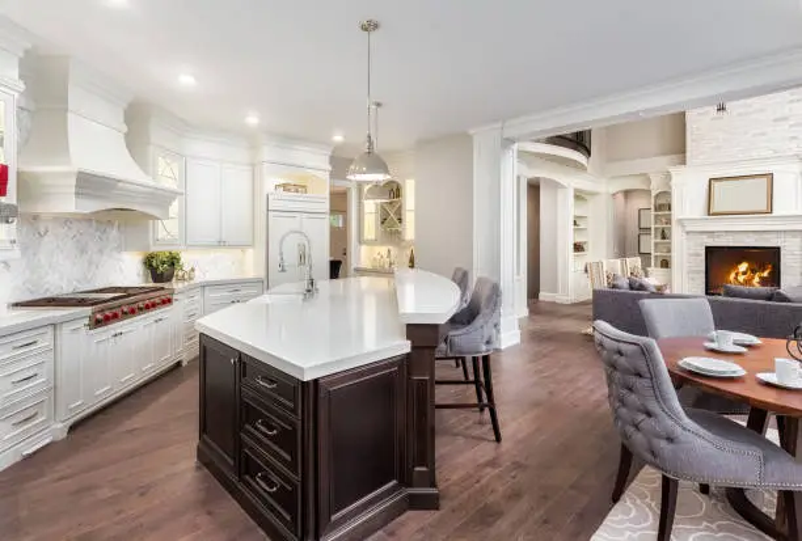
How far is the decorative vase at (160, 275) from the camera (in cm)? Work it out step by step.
Endpoints: (149, 274), (174, 272)
True span ≈ 27.7 cm
Span in pixels = √((174 − 149)² + (274 − 272)²) = 25 px
Focal length ≈ 450 px
Distance from the camera = focal length × true span ÷ span in pixels = 450 × 27.7 ÷ 25 = 498.6 cm
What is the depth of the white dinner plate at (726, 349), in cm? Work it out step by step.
Endpoints: (703, 345), (747, 350)
True span ≈ 23.7 cm
Span in pixels = √((747 − 703)² + (350 − 345)²) = 44 px
Distance from the camera = focal length × true span ÷ span in pixels = 450 × 23.7 ÷ 44 = 242.4 cm
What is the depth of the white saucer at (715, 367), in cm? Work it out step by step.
Endpoints: (678, 361), (745, 372)
True span ≈ 31.3 cm
Span in pixels = √((745 − 678)² + (372 − 361)²) = 68 px
Distance from the camera = focal length × true span ÷ span in pixels = 450 × 31.3 ÷ 68 = 207.1 cm
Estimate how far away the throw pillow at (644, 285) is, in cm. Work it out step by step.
Endpoints: (628, 283), (655, 286)
True span ≈ 34.3 cm
Span in pixels = √((655 − 628)² + (286 − 283)²) = 27 px
Distance from the camera = focal length × true span ÷ span in pixels = 450 × 34.3 ÷ 27 = 571.7 cm
